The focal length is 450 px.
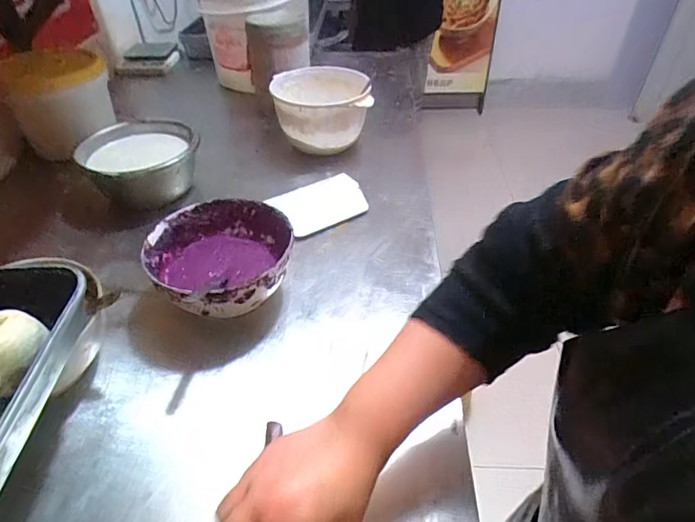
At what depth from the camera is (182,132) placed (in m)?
0.83

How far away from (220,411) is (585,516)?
13.95 inches

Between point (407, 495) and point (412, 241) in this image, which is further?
point (412, 241)

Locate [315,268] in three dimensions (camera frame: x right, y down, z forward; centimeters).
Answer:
(-4.5, 1.1, 63.4)

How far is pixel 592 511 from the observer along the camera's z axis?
22.4cm

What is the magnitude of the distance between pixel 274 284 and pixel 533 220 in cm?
30.3

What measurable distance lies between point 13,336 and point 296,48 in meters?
0.87

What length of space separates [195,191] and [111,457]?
1.640ft

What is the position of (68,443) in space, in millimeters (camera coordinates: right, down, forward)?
(-282, 184, 453)

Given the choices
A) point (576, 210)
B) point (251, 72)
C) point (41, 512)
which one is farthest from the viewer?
point (251, 72)

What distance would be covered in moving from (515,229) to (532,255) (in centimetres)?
3.4

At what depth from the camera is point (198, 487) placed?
0.41 m

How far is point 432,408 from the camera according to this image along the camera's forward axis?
32.6cm

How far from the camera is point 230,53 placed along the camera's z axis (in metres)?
1.12

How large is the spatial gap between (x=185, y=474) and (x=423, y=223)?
48.3 centimetres

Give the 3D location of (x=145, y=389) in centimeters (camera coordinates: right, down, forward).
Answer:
(-22.2, 14.1, 49.5)

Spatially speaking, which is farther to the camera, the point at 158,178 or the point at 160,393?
the point at 158,178

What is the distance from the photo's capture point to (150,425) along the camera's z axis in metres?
0.46

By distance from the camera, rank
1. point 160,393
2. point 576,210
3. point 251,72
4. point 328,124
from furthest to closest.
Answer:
point 251,72, point 328,124, point 160,393, point 576,210

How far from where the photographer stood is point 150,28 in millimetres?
1499

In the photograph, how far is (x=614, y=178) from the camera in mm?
253

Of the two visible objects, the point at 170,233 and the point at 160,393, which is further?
the point at 170,233

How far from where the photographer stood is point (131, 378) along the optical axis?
50.5 cm
